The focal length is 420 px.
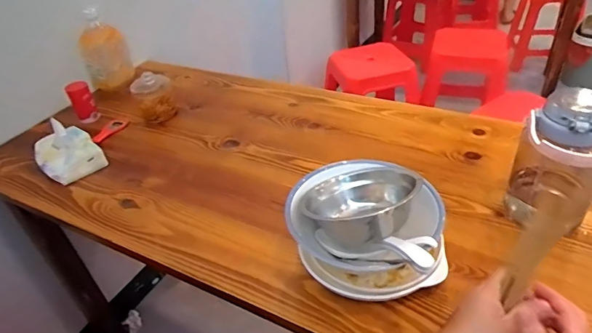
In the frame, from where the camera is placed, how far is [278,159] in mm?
805

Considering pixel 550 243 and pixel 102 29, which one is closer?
pixel 550 243

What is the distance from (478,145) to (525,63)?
202.5 centimetres

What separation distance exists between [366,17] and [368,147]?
82.30 inches

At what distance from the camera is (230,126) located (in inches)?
35.35

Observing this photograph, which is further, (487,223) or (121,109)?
(121,109)

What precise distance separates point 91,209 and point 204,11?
100.8 cm

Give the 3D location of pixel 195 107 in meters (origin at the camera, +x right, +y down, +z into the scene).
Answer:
(-0.231, -0.136, 0.965)

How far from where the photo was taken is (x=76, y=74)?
3.664 feet

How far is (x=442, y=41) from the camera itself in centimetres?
185.6

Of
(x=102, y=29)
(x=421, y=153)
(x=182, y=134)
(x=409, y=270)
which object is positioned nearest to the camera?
(x=409, y=270)

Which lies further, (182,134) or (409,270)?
(182,134)

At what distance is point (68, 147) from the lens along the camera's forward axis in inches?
31.85

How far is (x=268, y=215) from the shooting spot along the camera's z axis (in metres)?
0.691

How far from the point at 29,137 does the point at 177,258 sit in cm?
54.9

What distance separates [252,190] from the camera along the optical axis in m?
0.745

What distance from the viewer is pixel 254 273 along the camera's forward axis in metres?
0.602

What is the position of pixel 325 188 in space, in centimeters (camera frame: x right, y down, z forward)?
(4.1, 3.1, 58.5)

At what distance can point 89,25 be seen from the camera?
101.6cm

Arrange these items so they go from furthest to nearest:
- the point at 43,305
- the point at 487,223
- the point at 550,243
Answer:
1. the point at 43,305
2. the point at 487,223
3. the point at 550,243

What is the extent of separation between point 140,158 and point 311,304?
0.477m

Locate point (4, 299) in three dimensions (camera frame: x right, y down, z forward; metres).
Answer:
(-0.771, 0.352, 1.109)

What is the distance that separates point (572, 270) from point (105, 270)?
1.207 meters
